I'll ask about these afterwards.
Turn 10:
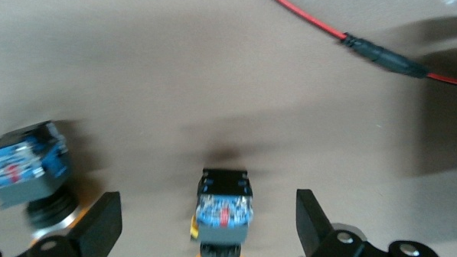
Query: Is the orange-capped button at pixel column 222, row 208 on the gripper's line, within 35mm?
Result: yes
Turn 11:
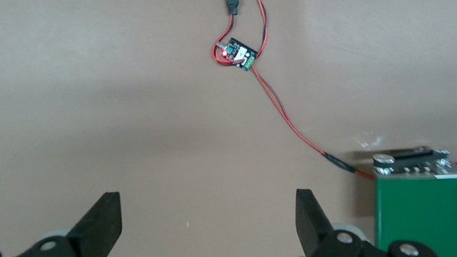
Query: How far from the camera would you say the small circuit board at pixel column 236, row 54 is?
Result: The depth at the small circuit board at pixel column 236, row 54 is 475mm.
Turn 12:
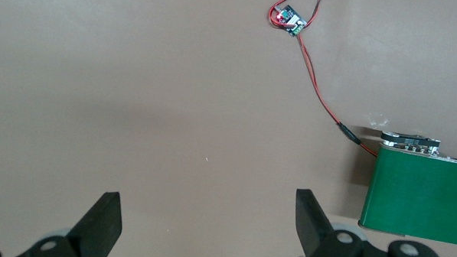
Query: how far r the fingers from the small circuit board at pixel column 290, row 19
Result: Measured from the fingertips, the small circuit board at pixel column 290, row 19 is 435mm away.
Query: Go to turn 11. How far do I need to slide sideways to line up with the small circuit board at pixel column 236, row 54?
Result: Taken left-right from the claw, the small circuit board at pixel column 236, row 54 is located 22mm to the right.
